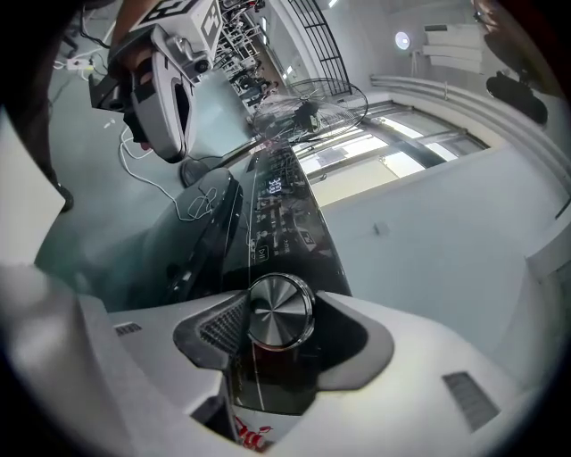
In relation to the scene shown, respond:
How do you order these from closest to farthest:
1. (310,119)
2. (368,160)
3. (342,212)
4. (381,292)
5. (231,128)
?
(381,292) < (310,119) < (342,212) < (368,160) < (231,128)

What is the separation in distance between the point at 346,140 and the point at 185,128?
2964mm

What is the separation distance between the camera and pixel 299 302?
0.090 m

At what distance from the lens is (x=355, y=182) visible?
5.367 feet

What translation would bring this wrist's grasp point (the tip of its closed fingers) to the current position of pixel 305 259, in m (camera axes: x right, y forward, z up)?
(0.027, 0.030, 0.021)

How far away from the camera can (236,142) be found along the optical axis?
2016mm

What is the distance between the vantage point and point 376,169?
1618 millimetres

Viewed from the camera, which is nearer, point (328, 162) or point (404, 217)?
point (404, 217)

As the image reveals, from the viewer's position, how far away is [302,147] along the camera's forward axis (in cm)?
276.3

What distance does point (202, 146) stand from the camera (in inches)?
48.20

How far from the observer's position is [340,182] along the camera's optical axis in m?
1.752

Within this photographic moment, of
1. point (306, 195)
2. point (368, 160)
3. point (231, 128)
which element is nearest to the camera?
point (306, 195)

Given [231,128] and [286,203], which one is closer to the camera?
[286,203]

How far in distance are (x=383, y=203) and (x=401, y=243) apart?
364 millimetres

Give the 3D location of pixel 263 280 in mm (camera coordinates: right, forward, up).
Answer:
(-17, 99, -41)

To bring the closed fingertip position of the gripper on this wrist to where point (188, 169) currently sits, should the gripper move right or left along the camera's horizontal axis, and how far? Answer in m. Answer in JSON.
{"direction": "left", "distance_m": 0.823}

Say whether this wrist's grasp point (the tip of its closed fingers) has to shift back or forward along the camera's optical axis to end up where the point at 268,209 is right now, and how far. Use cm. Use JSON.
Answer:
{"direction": "forward", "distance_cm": 8.5}

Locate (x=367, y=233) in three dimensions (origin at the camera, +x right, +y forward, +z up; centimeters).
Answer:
(57.5, 87.8, -4.0)

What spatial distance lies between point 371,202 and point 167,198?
1524mm

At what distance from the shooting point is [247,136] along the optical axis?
8.389ft

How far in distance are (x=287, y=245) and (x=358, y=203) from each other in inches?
42.84

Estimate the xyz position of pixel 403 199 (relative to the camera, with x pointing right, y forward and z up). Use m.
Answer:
(0.939, 0.869, 0.227)

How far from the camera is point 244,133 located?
247.3 centimetres

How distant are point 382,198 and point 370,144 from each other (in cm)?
174.3

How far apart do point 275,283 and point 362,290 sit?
2.727ft

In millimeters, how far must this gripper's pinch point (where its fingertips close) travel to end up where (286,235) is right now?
65

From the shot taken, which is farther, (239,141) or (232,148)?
(239,141)
